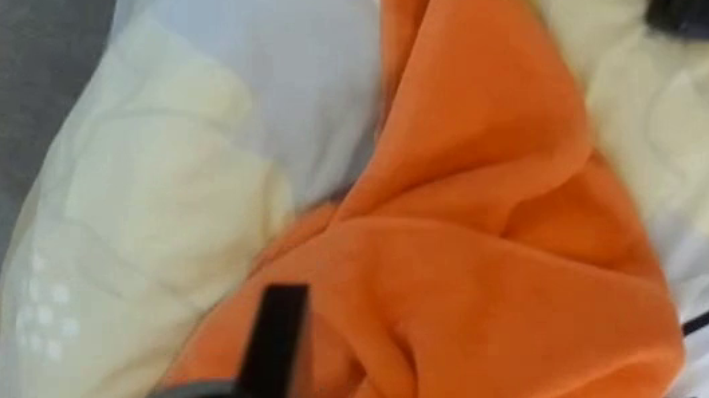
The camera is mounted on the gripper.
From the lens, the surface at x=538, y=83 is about 55.0 centimetres away.
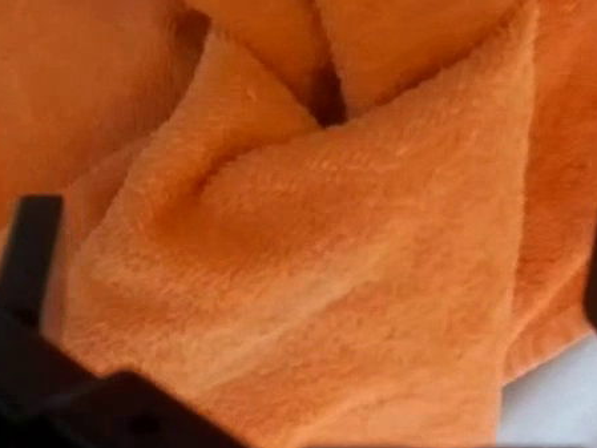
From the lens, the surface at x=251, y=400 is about 27.5 centimetres away.
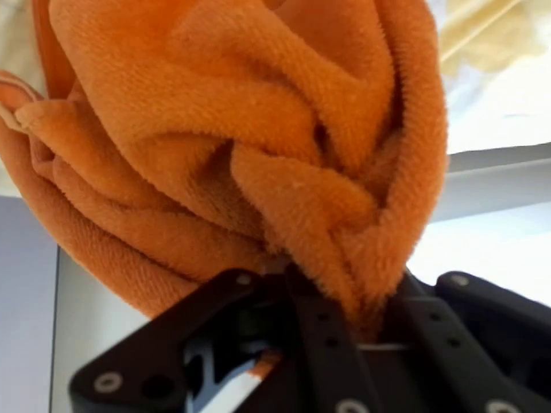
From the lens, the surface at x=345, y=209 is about 12.2 centimetres away.
